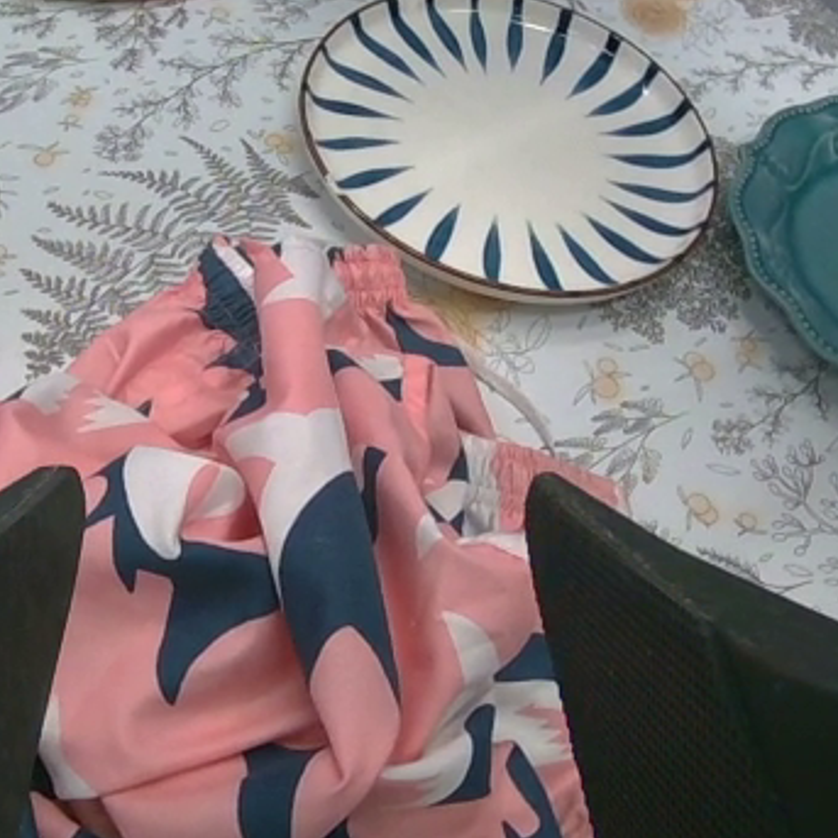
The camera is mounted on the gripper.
Advance the TCP 6 cm along its approach direction: would it remain short of the pink patterned cloth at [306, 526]?
[a] No [b] Yes
Answer:
[a]
If I wanted my jaws lined up with the blue-striped plate at [497, 130], how far would I slide sideways?
[a] left 9.3 cm [b] right 9.3 cm
Answer:
[b]
How far ahead of the fingertips, along the approach axis, is the blue-striped plate at [497, 130]?
[a] 31.0 cm [b] 65.9 cm [c] 140.0 cm [d] 14.6 cm
Answer:
[a]
